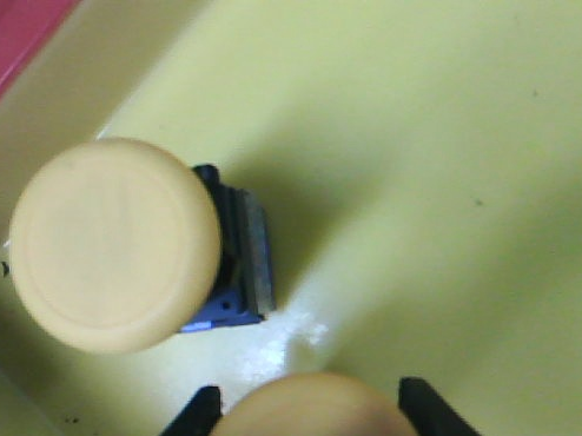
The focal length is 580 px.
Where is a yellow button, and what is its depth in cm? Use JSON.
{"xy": [114, 236], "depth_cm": 9.9}
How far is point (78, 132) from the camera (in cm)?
18.1
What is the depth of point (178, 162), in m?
0.102
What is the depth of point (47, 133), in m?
0.176
